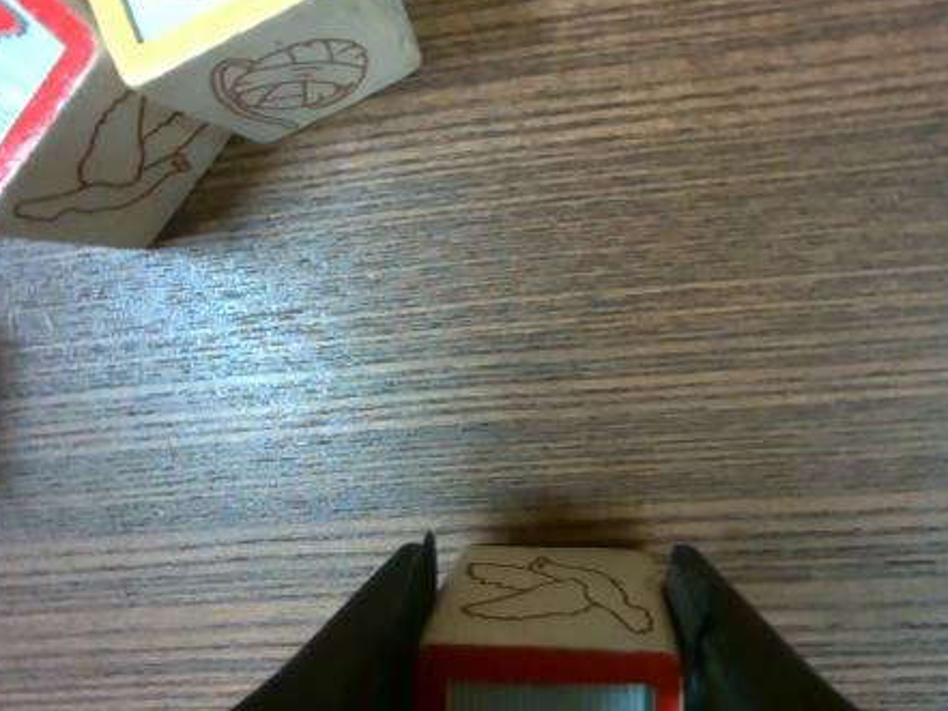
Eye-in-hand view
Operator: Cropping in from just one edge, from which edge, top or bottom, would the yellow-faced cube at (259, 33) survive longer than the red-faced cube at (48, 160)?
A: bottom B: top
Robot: A
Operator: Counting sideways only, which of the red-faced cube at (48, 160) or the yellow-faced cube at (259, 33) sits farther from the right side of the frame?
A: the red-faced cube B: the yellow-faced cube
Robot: A
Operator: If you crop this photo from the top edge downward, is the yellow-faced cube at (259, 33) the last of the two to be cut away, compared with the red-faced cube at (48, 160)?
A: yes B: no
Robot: B
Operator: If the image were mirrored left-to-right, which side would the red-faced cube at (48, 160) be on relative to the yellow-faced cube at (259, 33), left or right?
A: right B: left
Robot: A
